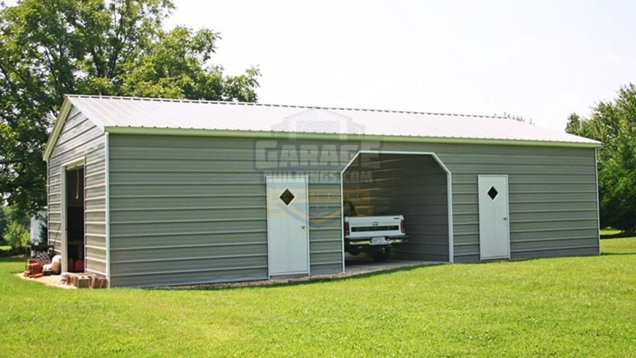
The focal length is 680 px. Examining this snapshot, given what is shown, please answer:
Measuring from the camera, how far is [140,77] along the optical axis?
26422 mm

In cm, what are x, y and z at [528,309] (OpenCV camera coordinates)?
(267, 165, 860)

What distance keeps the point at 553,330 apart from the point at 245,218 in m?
6.66

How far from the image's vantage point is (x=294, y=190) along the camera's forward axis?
43.6ft

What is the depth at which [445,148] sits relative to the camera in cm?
1510

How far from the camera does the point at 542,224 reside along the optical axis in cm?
1639

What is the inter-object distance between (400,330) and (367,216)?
861cm

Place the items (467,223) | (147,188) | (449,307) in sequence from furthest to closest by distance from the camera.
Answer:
(467,223) > (147,188) > (449,307)

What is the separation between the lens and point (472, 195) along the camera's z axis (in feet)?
50.6

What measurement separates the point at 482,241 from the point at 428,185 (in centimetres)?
177

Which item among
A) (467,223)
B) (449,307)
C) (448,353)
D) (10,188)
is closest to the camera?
(448,353)

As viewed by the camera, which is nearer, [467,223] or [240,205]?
[240,205]

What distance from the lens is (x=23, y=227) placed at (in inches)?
1551

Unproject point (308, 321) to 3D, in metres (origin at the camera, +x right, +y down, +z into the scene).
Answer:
(-0.12, 1.70, 8.12)

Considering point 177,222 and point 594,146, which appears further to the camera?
point 594,146

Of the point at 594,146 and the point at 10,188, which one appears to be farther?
the point at 10,188

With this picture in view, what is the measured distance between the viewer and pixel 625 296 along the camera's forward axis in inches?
375

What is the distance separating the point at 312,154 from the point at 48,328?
277 inches

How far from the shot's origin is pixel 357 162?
18.7m

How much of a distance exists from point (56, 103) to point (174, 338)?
20.1 m

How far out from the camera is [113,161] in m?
11.6

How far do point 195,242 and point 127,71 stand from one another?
1730cm

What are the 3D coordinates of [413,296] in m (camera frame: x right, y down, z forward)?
(1.40, 1.71, 9.93)
